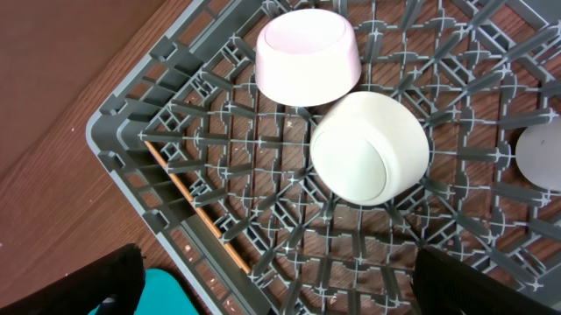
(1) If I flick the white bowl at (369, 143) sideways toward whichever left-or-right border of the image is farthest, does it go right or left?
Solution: left
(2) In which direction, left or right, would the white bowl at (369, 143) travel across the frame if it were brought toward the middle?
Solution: left
